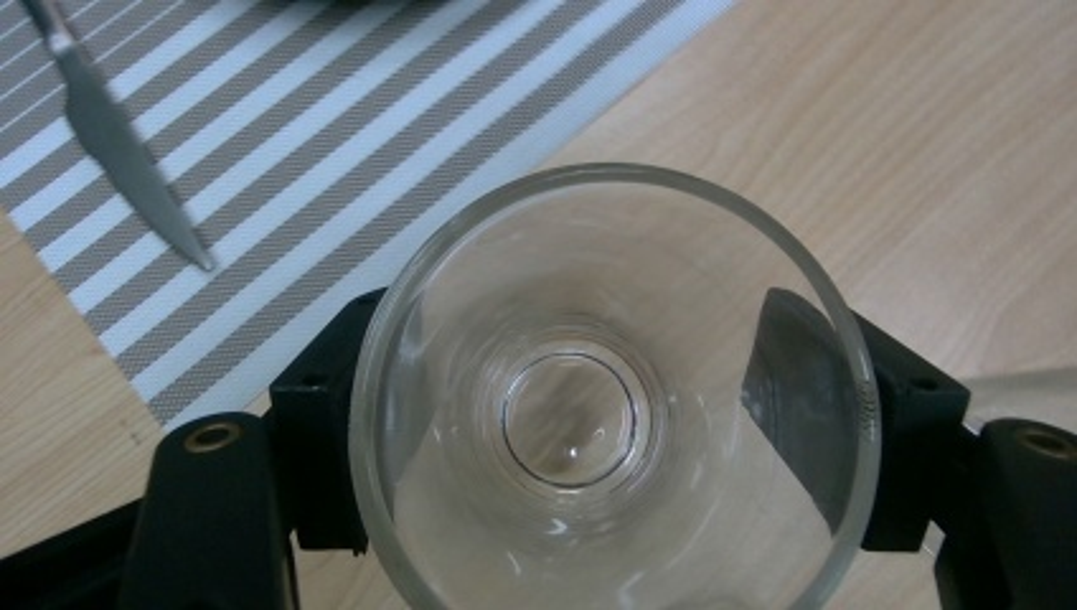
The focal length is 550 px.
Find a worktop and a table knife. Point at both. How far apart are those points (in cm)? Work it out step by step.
Worktop: pixel (892, 153), depth: about 21.6 cm
Table knife: pixel (120, 141), depth: about 22.6 cm
Difference in the image plane: about 31.3 cm
Depth difference = 22.6 - 21.6 = 1.0 cm
Total distance = sqrt(difference in the image plane^2 + depth difference^2) = sqrt(31.3^2 + 1.0^2) = 31.3 cm
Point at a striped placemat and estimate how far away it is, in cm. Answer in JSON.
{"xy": [316, 141], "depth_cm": 22.4}
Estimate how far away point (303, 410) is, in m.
0.073
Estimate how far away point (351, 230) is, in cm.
21.7
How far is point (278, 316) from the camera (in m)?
0.212
